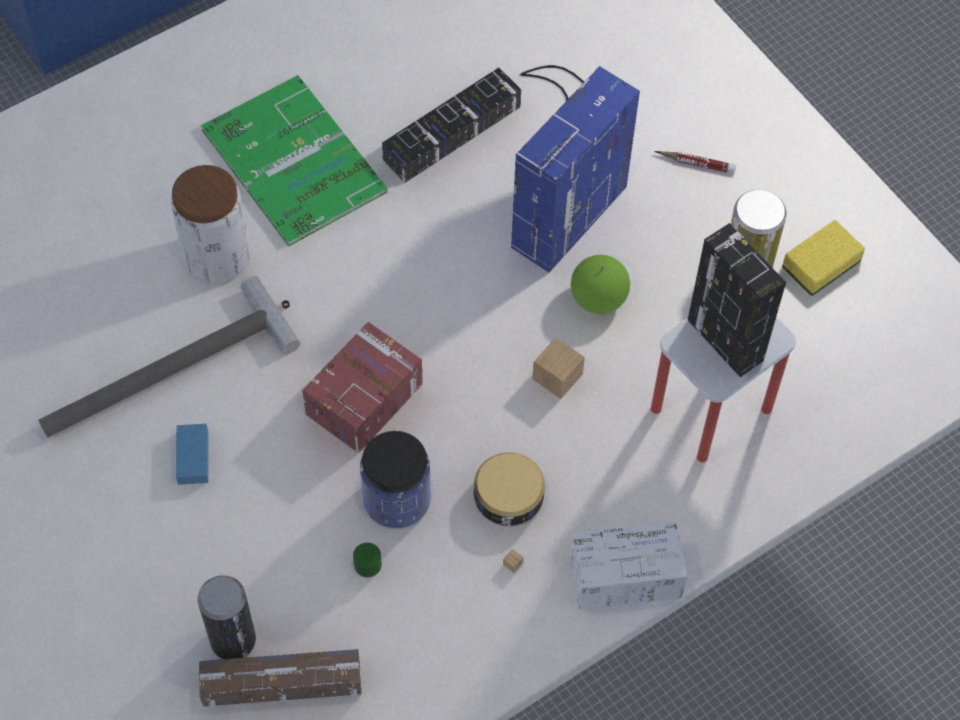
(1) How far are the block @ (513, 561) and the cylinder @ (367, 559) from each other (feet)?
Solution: 0.6 feet
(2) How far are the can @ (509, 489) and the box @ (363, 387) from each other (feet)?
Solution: 0.7 feet
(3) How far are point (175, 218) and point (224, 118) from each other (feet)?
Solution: 0.9 feet
